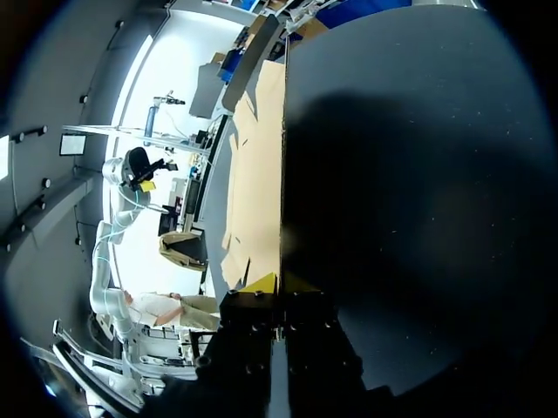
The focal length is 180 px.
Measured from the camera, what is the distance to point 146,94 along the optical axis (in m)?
2.07

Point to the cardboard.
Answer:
(256, 165)

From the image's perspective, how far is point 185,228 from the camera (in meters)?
2.89

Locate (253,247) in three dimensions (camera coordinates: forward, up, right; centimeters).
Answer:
(28.3, -6.0, -4.4)

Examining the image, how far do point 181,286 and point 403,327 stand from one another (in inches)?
190.88

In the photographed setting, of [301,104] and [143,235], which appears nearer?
[301,104]

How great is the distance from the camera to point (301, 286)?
0.294 ft

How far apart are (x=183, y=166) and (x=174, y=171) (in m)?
0.20

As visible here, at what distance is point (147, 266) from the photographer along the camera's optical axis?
3229 millimetres

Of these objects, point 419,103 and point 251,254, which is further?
point 251,254

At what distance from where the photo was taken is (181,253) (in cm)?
256.5

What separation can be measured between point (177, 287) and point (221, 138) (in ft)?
13.36

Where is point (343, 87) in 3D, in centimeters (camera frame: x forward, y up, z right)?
(17.3, 14.4, 7.4)

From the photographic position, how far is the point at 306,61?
0.26m

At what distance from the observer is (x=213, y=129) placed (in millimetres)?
1634

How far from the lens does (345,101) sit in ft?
0.55

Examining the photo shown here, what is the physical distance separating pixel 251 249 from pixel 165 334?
6394mm

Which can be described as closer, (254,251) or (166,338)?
(254,251)
